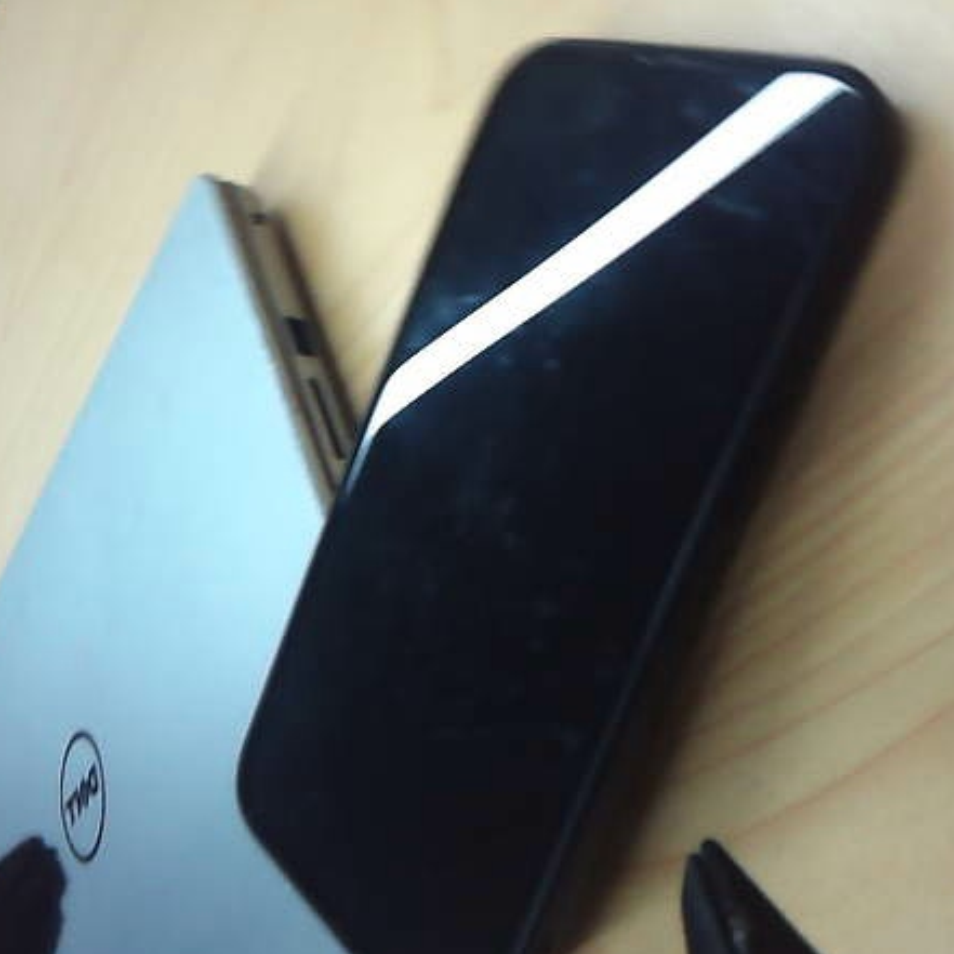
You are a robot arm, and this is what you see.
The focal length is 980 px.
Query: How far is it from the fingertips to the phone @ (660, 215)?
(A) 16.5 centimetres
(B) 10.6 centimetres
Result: B
